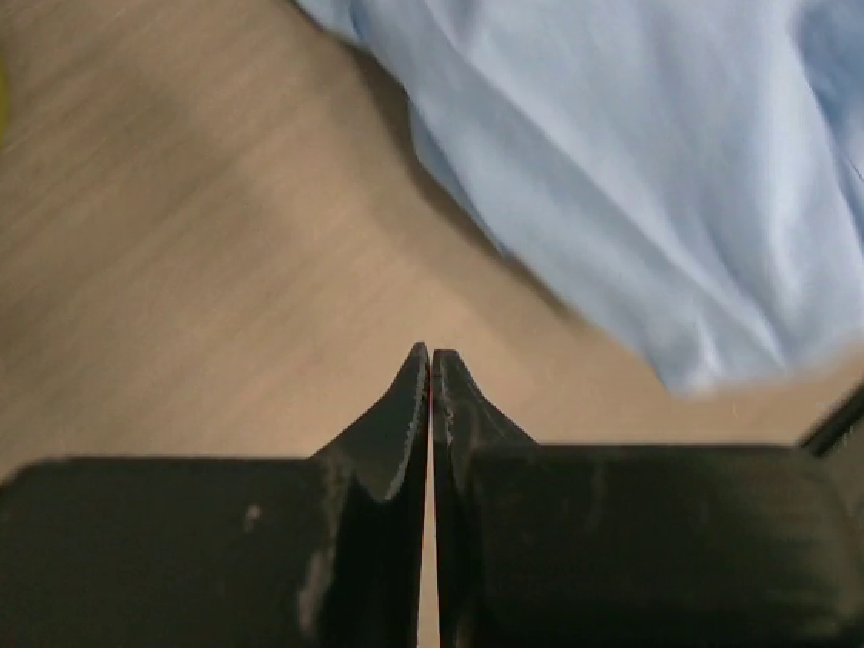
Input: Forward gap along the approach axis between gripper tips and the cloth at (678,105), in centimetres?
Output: 10 centimetres
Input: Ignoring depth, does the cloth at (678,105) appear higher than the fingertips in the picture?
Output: yes
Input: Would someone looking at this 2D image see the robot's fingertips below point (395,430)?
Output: no
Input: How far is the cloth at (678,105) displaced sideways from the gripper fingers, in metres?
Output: right by 0.09 metres
